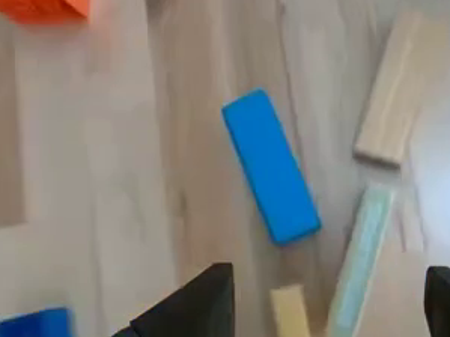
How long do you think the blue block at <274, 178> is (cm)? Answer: Roughly 7.7 cm.
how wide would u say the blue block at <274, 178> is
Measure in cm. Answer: Roughly 2.5 cm.
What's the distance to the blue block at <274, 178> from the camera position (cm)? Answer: Roughly 24.4 cm.
